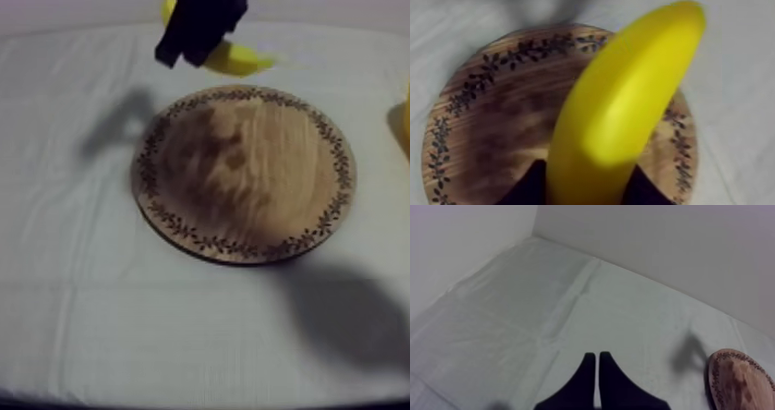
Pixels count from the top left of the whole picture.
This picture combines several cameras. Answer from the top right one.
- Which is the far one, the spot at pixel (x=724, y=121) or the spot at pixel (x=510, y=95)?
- The spot at pixel (x=724, y=121).
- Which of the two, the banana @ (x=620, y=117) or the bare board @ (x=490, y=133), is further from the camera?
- The bare board.
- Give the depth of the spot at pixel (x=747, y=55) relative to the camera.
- 347 mm.
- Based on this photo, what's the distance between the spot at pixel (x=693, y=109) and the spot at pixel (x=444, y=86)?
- 277 mm.
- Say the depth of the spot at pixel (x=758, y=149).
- 367 mm.
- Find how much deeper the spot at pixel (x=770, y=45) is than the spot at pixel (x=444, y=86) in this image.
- 78 mm.
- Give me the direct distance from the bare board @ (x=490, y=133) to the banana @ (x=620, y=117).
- 228 mm.
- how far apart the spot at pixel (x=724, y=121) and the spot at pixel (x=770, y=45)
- 130 mm.
